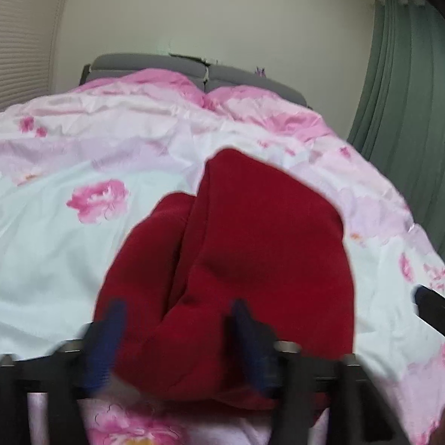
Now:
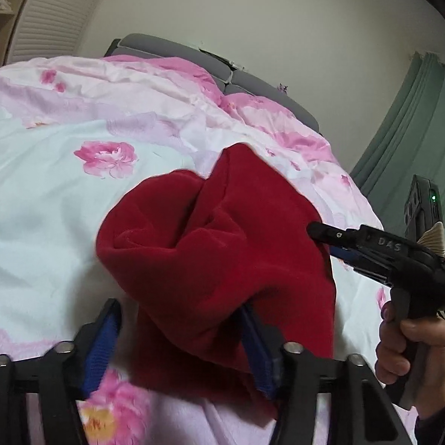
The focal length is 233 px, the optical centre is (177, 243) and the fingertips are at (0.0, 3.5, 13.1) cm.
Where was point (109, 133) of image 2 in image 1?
[96, 172]
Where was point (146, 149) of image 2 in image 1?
[136, 179]
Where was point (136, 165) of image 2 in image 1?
[129, 200]
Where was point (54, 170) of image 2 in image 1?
[52, 226]
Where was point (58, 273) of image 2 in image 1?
[78, 326]
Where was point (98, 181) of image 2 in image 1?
[95, 228]
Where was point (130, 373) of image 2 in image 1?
[161, 403]
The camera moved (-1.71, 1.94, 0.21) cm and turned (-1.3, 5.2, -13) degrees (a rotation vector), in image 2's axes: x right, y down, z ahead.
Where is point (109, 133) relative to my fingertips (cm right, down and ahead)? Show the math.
Match in image 1: (96, 172)
Lens distortion: too large to triangulate
Estimated depth ≈ 26.5 cm
Right of the camera ≈ -8.8 cm
Down from the camera ≈ -14.2 cm
From the fingertips = (right, down, depth) - fingertips = (-8.8, -14.2, 26.5) - (0.0, 3.5, 13.1) = (-8.8, -17.7, 13.4) cm
If I closed now, would that point be between the fingertips? no
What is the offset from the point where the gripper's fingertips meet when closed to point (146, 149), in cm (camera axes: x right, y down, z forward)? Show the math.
Match in image 1: (136, 179)
Lens distortion: too large to triangulate
Estimated depth ≈ 26.6 cm
Right of the camera ≈ -3.8 cm
Down from the camera ≈ -11.6 cm
From the fingertips = (right, down, depth) - fingertips = (-3.8, -11.6, 26.6) - (0.0, 3.5, 13.1) = (-3.8, -15.1, 13.5) cm
If I closed now, would that point be between the fingertips? no
